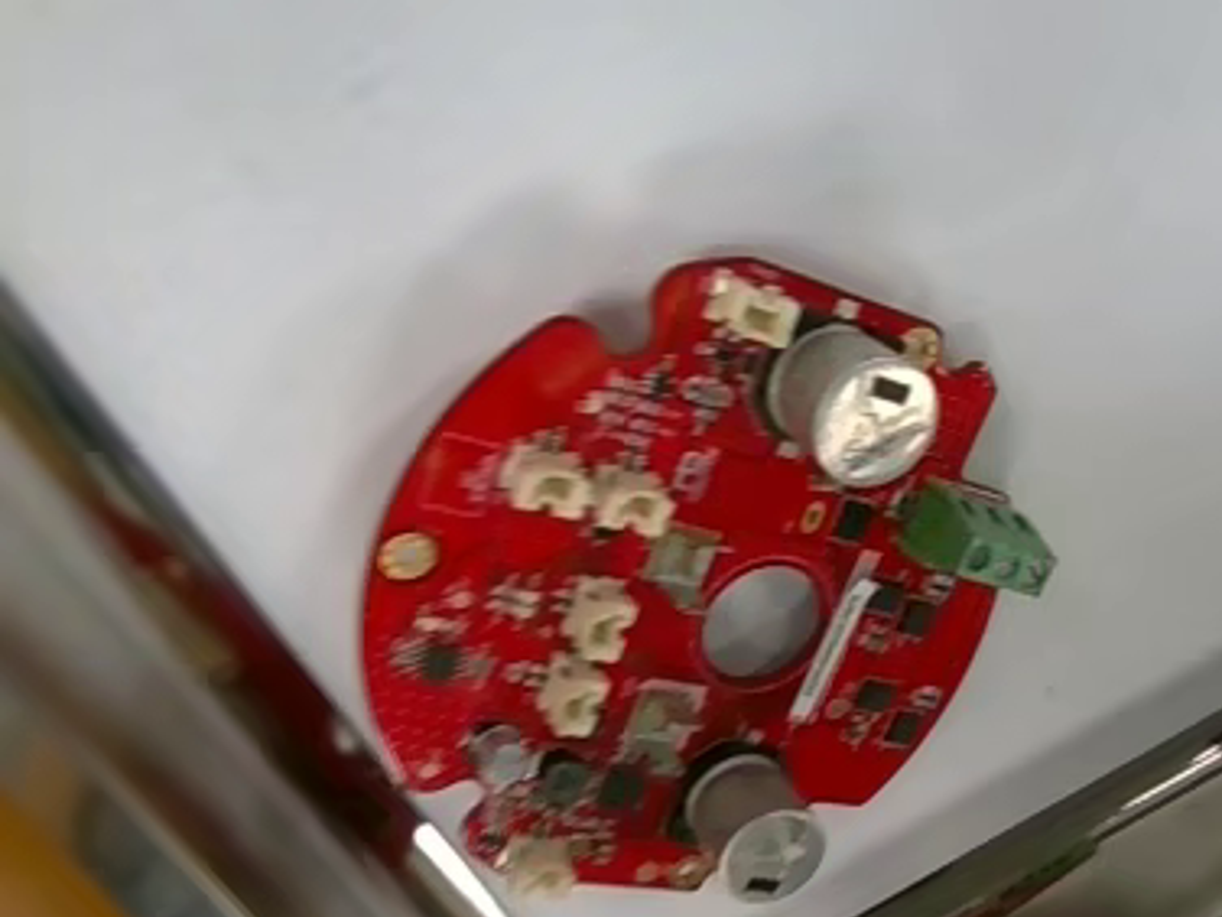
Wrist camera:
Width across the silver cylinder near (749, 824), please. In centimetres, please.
Roughly 1.4 centimeters
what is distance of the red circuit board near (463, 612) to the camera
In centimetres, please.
Roughly 15.8 centimeters
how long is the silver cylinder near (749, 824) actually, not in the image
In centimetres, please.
Roughly 2.0 centimeters
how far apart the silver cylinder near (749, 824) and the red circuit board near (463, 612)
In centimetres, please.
Roughly 4.7 centimeters
